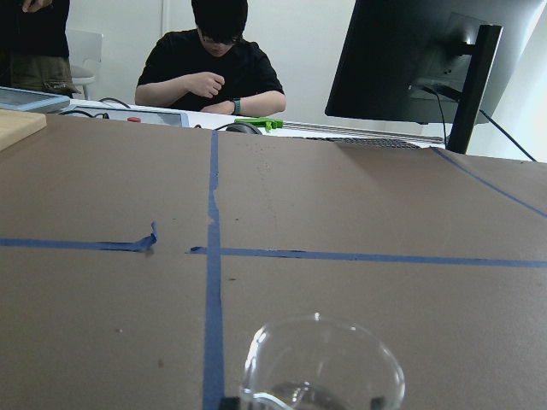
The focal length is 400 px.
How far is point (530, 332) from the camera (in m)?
0.260
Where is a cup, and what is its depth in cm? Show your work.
Position in the image: (310, 362)
Opposite edges: (246, 361), (396, 361)
Apparent size = 396 − 246 = 150 px
Real size ≈ 8.3 cm
Distance from the camera = focal length × real size ÷ apparent size = 400 × 8.3 ÷ 150 = 22.1 cm
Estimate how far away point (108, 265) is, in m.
0.268
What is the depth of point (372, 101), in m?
0.767
